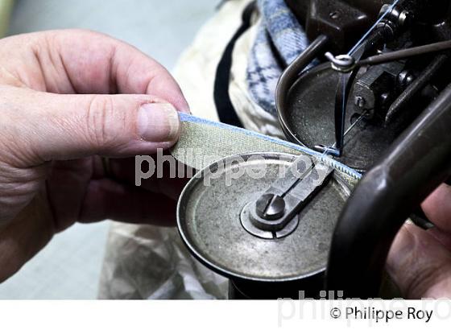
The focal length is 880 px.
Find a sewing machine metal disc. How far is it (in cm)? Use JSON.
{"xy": [240, 245], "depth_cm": 35.2}
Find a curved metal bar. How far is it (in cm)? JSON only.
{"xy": [293, 76], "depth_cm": 40.6}
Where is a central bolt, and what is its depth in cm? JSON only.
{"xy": [271, 207], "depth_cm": 35.3}
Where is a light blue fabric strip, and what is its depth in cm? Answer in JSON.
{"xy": [272, 140], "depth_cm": 40.1}
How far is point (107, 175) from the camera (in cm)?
54.7
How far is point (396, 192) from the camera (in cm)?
31.1
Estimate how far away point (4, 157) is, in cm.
43.0
